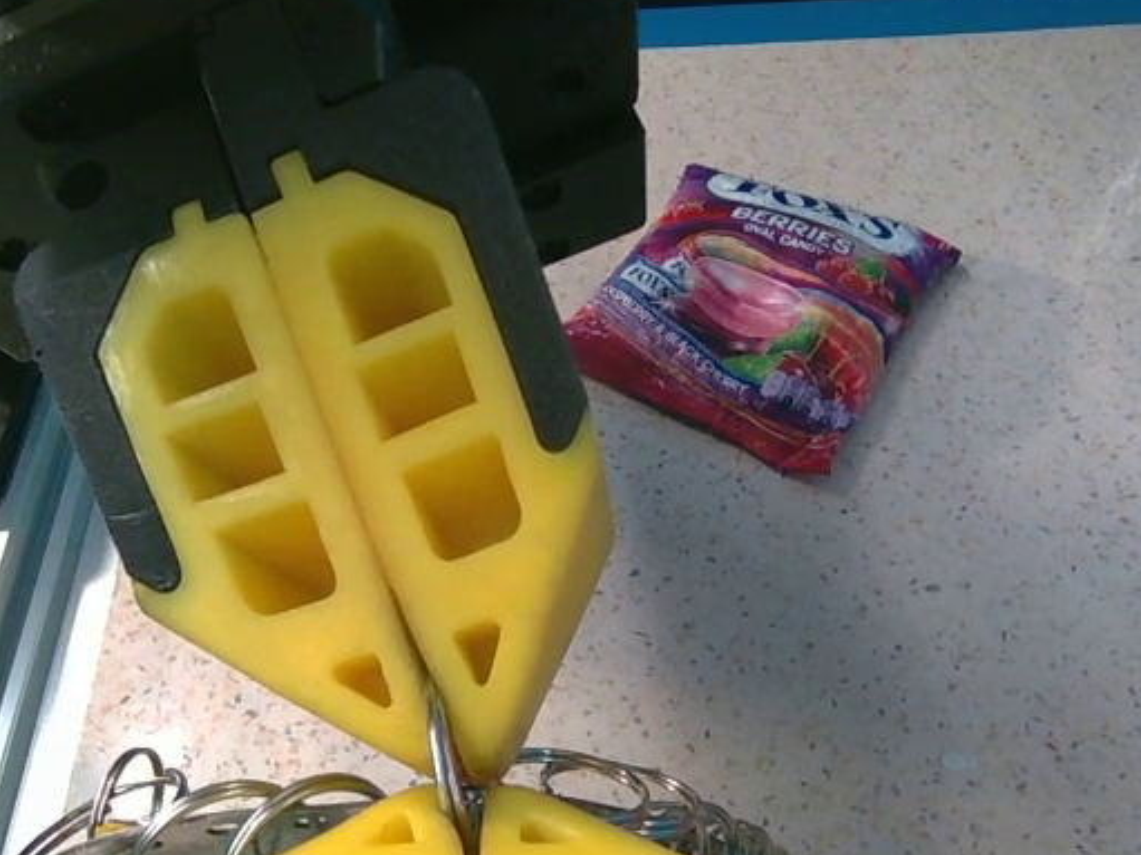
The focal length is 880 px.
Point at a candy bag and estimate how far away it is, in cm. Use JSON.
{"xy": [758, 311], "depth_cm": 35.8}
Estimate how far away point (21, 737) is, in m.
0.29
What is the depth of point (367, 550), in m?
0.09
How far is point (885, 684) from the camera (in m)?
0.29
